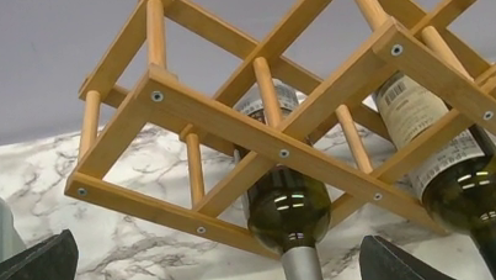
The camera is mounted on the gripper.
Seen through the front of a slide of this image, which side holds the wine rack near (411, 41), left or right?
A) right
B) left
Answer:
A
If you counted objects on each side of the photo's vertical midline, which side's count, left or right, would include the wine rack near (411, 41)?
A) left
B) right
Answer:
B
